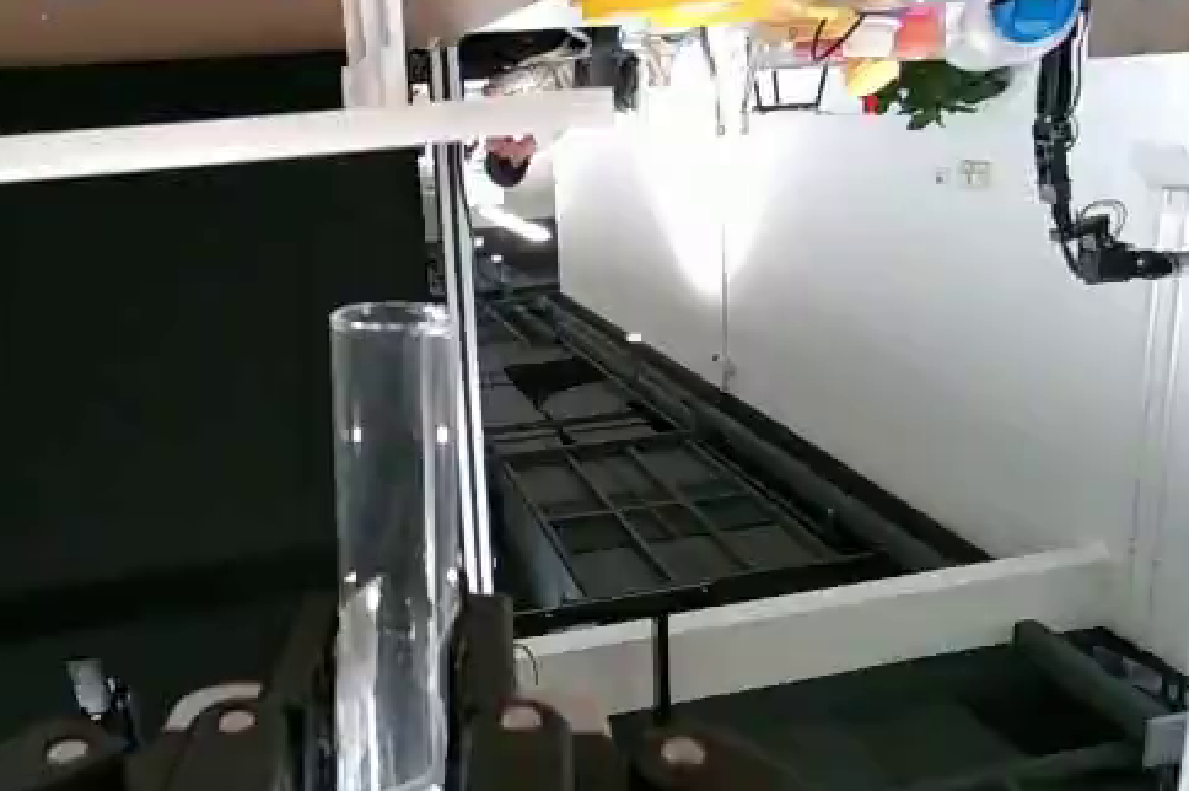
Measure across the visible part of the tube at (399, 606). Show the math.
Physical size: about 1.7 cm
Edges: (340, 607), (456, 606)
Apparent size = sqrt((456 - 340)^2 + (607 - 606)^2) = 116 px
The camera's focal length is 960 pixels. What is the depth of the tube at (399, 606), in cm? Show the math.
Depth = focal length * physical size / apparent size = 960 * 1.7 / 116 = 14.1 cm
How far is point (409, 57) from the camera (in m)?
1.35
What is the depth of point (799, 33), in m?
0.94
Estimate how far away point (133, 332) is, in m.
1.34
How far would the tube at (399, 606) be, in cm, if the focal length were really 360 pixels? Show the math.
Depth = focal length * physical size / apparent size = 360 * 1.7 / 116 = 5.3 cm
